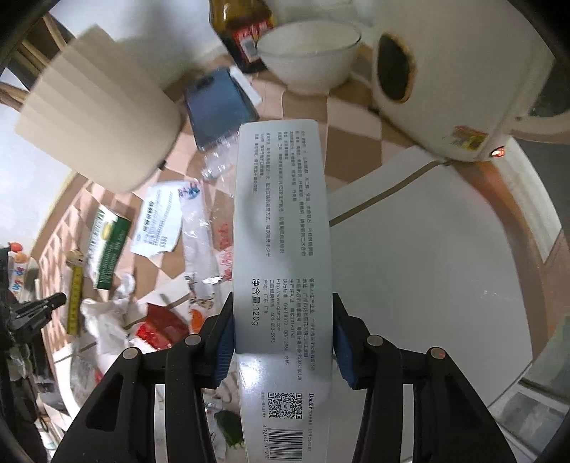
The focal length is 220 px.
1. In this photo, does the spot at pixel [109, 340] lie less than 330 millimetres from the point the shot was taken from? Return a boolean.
true
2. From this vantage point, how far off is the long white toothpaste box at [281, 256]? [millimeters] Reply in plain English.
The range from the camera to the long white toothpaste box at [281, 256] is 102 millimetres.
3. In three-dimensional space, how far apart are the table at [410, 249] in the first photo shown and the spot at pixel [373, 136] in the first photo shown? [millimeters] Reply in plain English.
The vector from the table at [410, 249] in the first photo shown to the spot at pixel [373, 136] in the first photo shown has a length of 92 millimetres.
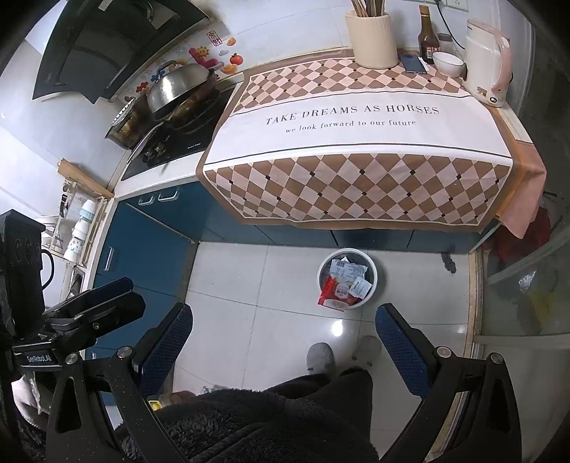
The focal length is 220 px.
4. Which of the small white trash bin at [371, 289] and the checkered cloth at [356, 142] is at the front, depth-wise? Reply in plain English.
In the comparison between the small white trash bin at [371, 289] and the checkered cloth at [356, 142], the closer to the camera is the checkered cloth.
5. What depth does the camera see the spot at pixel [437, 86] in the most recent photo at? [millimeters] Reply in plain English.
The z-distance from the camera to the spot at pixel [437, 86] in the most recent photo is 405 millimetres.
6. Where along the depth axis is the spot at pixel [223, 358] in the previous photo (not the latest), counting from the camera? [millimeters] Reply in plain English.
The spot at pixel [223, 358] in the previous photo (not the latest) lies at roughly 76 millimetres from the camera.
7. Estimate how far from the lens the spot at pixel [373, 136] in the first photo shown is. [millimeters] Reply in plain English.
The z-distance from the camera to the spot at pixel [373, 136] in the first photo shown is 151 millimetres.
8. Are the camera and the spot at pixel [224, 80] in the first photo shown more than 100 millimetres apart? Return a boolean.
true
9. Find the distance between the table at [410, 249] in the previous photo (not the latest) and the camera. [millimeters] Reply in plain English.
Along the camera's viewing axis, the table at [410, 249] in the previous photo (not the latest) is 128 millimetres out.
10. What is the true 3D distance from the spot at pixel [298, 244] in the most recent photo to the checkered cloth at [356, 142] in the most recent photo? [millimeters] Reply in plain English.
The direct distance between the spot at pixel [298, 244] in the most recent photo and the checkered cloth at [356, 142] in the most recent photo works out to 806 millimetres.
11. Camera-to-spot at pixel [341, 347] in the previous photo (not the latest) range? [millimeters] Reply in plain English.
From the look of it, the spot at pixel [341, 347] in the previous photo (not the latest) is 83 millimetres from the camera.
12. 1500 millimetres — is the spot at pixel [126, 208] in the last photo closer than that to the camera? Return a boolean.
true
